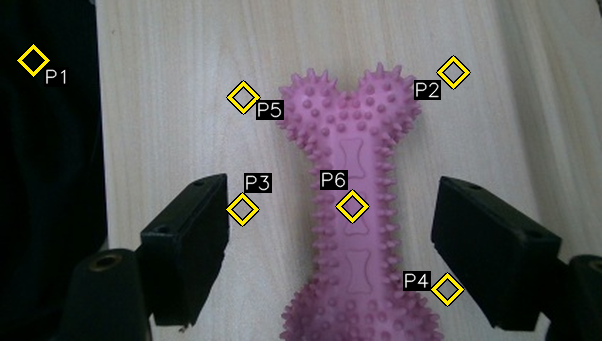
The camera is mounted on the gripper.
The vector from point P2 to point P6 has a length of 0.08 m.
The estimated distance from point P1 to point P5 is 0.19 m.
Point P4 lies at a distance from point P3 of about 0.10 m.
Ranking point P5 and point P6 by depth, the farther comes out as point P5.
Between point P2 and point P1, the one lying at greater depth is point P1.
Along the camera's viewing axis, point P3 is 0.15 m out.
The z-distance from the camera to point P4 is 0.13 m.
